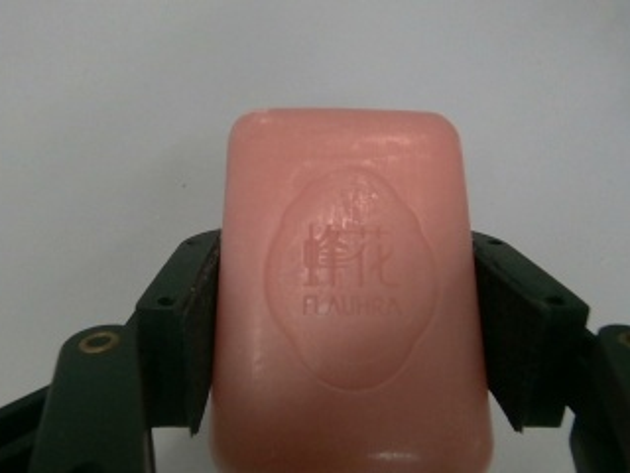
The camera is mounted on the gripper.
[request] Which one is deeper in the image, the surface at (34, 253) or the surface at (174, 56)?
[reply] the surface at (174, 56)
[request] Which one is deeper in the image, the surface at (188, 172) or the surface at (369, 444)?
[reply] the surface at (188, 172)
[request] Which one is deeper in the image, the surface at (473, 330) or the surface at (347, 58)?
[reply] the surface at (347, 58)
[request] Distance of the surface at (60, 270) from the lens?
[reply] 13.0 centimeters
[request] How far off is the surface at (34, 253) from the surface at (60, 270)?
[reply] 1.1 centimeters
